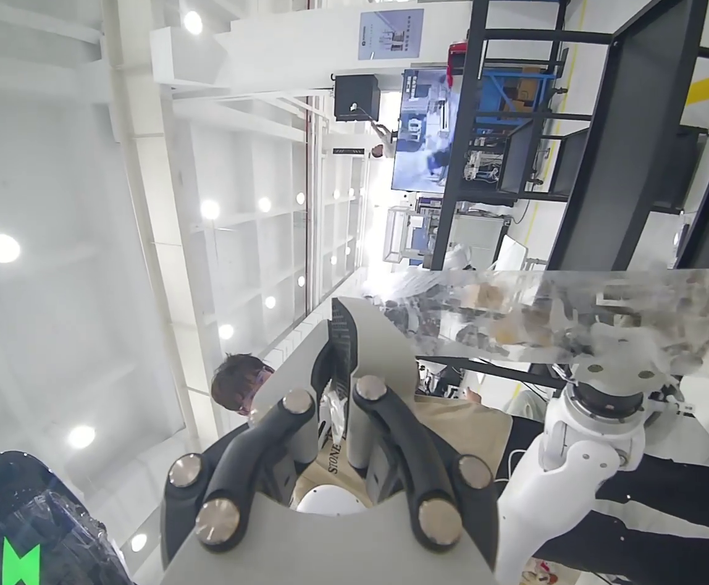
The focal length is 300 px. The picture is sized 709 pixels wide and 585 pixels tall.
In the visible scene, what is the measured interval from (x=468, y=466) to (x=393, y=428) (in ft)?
0.067

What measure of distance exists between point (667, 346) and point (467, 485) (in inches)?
11.19

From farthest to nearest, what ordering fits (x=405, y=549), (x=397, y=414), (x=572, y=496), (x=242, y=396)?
1. (x=242, y=396)
2. (x=572, y=496)
3. (x=397, y=414)
4. (x=405, y=549)

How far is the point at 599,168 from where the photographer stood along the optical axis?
27.56 inches

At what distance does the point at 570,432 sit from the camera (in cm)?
33.7

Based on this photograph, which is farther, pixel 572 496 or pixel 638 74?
pixel 638 74

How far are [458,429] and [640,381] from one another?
1.663 ft

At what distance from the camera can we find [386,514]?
6.0 centimetres

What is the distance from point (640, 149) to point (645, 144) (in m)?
0.016

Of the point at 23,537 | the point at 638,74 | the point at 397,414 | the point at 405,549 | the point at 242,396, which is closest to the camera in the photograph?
the point at 405,549

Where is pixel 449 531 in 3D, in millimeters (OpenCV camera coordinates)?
(18, 47, 55)

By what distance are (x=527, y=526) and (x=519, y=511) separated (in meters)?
0.022

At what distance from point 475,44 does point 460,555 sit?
68.9 cm

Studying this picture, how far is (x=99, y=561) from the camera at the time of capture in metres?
0.246

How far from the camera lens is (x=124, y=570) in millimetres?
264

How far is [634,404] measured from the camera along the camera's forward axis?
0.928 ft

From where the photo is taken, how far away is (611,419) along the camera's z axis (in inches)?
11.62

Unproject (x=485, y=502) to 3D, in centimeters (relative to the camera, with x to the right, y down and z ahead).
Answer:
(3.0, 4.9, 6.6)

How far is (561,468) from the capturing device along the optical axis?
0.343 meters

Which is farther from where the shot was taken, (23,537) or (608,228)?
(608,228)

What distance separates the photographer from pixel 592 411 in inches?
11.96

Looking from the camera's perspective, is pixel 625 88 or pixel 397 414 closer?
pixel 397 414

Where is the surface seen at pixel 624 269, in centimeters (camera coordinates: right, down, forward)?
(49.3, -3.9, 53.9)
